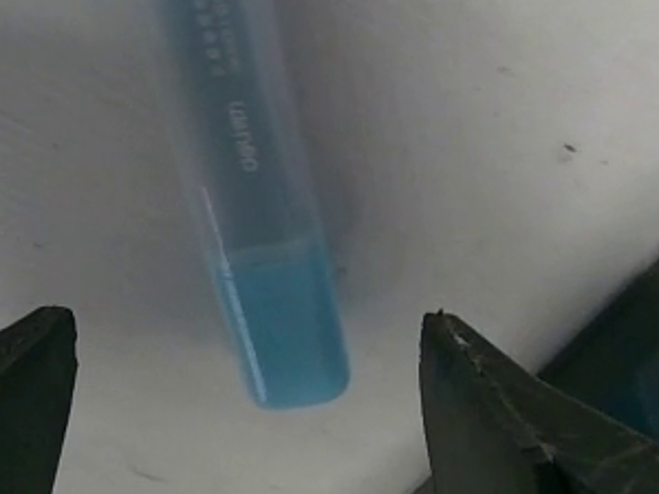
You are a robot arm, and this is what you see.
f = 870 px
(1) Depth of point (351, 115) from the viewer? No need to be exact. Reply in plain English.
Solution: Measured from the camera, point (351, 115) is 17 centimeters away.
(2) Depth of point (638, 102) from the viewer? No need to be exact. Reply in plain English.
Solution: Measured from the camera, point (638, 102) is 17 centimeters away.
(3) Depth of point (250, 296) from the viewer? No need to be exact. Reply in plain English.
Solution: Measured from the camera, point (250, 296) is 17 centimeters away.
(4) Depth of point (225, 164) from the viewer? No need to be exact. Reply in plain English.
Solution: Measured from the camera, point (225, 164) is 15 centimeters away.
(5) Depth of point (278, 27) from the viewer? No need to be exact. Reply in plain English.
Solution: Measured from the camera, point (278, 27) is 15 centimeters away.
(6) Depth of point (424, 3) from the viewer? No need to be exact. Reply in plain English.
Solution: Measured from the camera, point (424, 3) is 16 centimeters away.
